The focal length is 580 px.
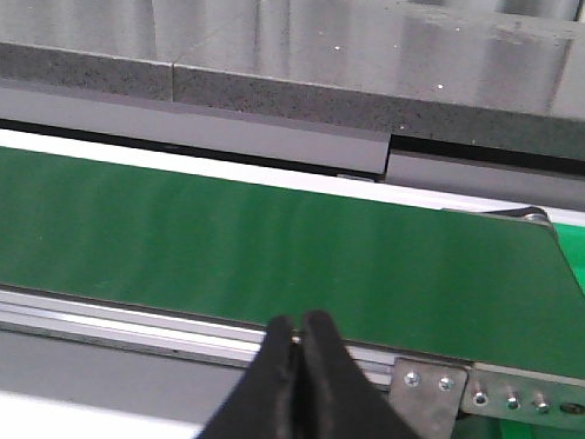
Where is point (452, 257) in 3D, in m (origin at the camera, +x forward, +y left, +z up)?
(0.355, -0.098, -0.023)

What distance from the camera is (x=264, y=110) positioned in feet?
1.857

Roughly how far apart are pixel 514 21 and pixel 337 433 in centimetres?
103.9

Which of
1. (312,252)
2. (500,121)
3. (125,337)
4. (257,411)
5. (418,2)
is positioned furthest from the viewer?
(418,2)

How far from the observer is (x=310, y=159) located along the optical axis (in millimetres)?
599

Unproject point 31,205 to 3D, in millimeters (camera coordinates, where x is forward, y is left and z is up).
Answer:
(360, 161, 9)

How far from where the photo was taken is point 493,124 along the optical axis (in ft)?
1.772

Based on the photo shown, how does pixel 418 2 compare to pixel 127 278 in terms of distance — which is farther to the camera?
pixel 418 2

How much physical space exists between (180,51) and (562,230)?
0.403 metres

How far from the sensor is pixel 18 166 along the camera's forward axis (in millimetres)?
404

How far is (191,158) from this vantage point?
604 mm

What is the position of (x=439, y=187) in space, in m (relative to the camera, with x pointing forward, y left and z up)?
(0.599, -0.152, 0.033)

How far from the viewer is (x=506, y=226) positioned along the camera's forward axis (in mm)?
393

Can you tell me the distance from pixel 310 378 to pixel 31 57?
579 millimetres

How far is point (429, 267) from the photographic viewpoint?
342 mm

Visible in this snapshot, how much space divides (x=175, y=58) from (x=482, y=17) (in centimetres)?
61.8

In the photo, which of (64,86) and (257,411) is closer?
(257,411)

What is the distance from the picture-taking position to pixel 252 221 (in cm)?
36.8

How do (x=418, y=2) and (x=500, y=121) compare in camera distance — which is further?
(x=418, y=2)

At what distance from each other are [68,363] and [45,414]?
38mm

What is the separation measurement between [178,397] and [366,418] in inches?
10.92

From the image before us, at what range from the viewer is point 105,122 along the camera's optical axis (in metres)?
0.606

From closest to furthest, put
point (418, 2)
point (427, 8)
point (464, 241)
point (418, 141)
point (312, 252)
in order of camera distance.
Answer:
point (312, 252)
point (464, 241)
point (418, 141)
point (427, 8)
point (418, 2)
